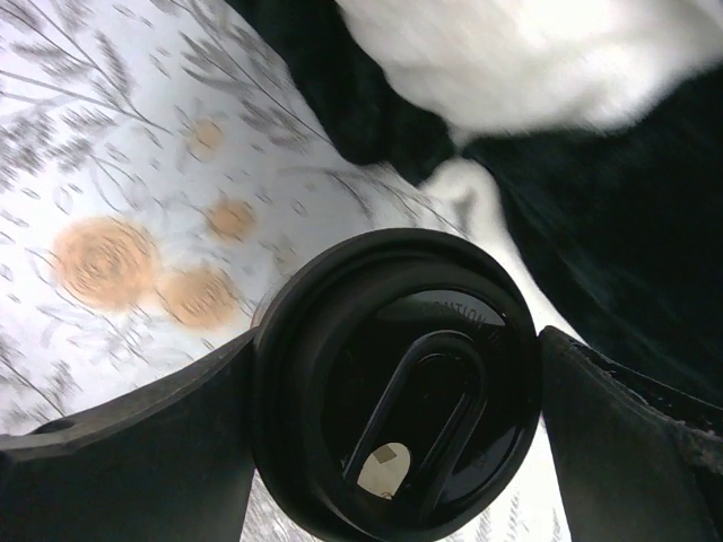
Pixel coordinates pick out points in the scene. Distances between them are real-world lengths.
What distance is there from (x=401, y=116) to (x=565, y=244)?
0.292 feet

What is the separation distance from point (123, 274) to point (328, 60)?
0.13 metres

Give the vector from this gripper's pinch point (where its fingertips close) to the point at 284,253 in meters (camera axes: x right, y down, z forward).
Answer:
(-0.049, -0.028, 0.089)

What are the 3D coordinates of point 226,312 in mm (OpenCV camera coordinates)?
(-62, 19, 234)

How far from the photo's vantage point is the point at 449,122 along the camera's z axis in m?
0.20

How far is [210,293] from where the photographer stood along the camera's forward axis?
23.2 cm

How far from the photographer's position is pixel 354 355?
122 mm

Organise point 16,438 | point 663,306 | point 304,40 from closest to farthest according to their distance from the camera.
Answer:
point 16,438 → point 663,306 → point 304,40

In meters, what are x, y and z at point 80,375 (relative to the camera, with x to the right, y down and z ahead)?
(-0.122, 0.046, 0.224)

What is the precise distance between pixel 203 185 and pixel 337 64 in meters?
0.08

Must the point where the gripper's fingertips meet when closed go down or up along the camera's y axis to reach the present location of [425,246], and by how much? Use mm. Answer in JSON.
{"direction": "up", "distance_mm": 27}

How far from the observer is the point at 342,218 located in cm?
24.2

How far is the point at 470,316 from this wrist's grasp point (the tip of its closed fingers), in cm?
2.7

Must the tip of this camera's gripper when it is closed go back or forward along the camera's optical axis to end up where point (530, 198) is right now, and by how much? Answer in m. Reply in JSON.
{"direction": "forward", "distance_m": 0.022}

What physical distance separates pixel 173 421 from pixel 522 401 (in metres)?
0.09

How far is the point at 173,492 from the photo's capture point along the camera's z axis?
0.09 meters

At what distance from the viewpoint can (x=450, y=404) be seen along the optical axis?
12.9cm

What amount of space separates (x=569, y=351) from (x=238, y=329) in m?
0.16

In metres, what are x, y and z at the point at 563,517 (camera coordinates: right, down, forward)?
(0.126, 0.155, 0.292)

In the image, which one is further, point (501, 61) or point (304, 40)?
point (304, 40)

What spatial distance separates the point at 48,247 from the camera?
21.5 centimetres

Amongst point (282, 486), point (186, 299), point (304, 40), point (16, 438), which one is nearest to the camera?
point (16, 438)

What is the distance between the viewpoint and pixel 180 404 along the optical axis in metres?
0.09

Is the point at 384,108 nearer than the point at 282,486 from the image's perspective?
No

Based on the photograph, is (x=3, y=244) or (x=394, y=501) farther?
(x=3, y=244)

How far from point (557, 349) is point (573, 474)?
0.03 meters

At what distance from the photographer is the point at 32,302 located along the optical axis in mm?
216
